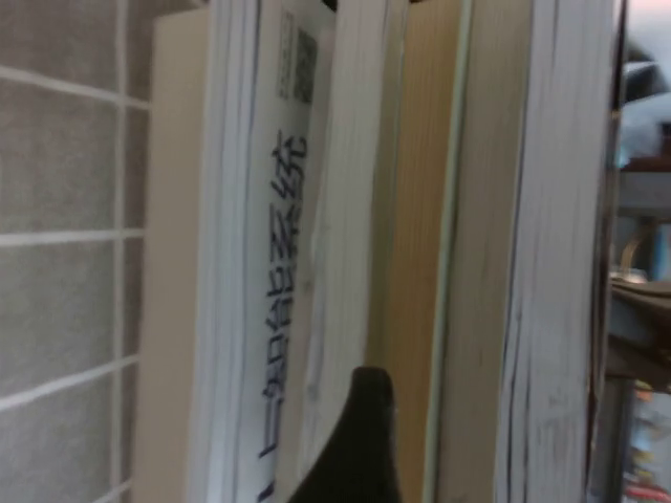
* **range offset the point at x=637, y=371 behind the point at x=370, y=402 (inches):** 10.3
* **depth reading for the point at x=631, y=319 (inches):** 14.3
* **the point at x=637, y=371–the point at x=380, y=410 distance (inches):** 12.4
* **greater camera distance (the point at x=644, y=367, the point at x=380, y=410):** point at x=644, y=367
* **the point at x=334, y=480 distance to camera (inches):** 3.0
